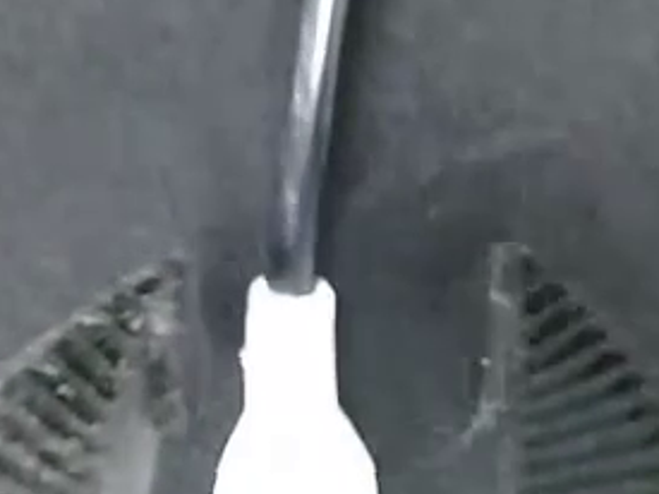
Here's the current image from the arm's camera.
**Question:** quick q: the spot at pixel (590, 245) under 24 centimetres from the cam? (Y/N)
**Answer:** Y.

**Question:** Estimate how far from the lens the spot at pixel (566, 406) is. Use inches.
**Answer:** 4.0 inches.

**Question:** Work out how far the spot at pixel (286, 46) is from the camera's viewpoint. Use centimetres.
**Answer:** 11.5 centimetres.

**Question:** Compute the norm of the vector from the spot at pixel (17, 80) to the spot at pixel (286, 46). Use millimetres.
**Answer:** 30 millimetres.

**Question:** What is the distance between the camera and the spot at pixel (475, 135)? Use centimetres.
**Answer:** 11.9 centimetres.

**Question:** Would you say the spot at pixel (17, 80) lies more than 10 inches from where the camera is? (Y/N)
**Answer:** N.

